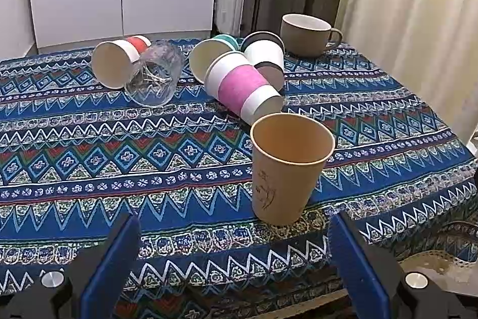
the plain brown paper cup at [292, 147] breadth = 0.06 meters
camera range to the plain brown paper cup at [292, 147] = 0.29 meters
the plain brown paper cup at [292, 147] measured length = 0.10 meters
